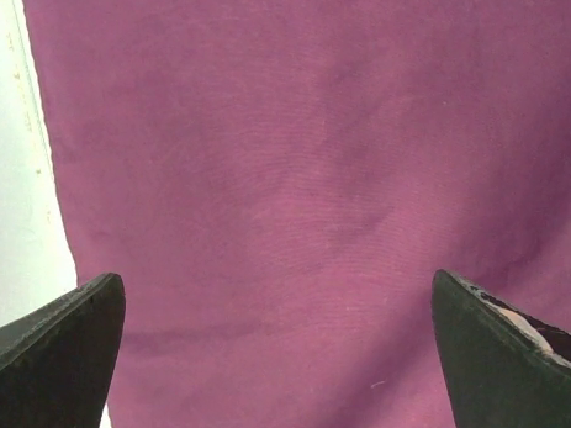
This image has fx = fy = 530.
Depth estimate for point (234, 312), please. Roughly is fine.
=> 33 cm or so.
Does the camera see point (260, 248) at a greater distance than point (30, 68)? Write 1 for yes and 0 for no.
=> 0
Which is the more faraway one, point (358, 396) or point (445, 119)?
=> Point (358, 396), I'd say.
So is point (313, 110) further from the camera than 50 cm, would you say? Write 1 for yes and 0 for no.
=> 0
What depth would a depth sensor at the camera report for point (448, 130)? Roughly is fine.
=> Roughly 27 cm from the viewpoint.
